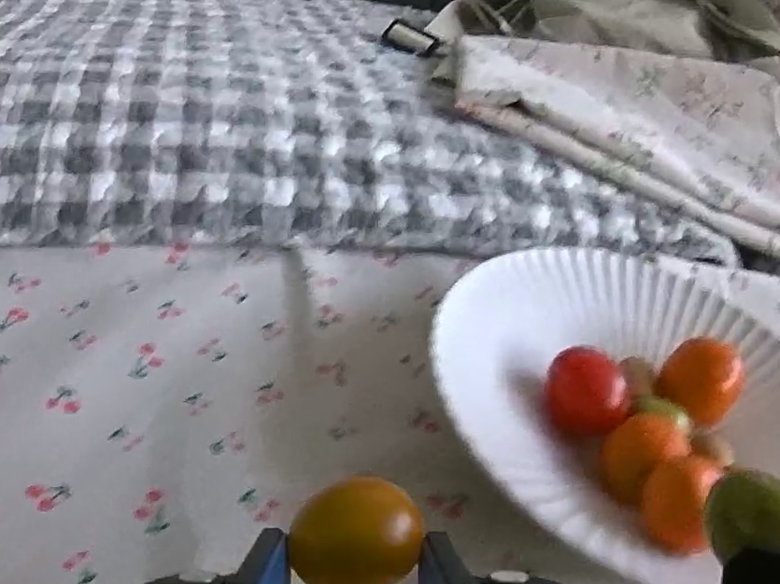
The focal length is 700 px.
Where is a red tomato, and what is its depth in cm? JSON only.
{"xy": [585, 381], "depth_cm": 27.0}
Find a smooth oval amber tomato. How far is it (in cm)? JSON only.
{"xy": [356, 536], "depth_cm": 14.1}
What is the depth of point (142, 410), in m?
0.271
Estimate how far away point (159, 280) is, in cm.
32.9
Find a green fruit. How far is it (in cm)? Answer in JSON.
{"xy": [657, 406], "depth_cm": 27.6}
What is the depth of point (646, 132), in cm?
48.6
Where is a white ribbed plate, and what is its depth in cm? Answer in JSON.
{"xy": [528, 305], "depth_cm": 31.6}
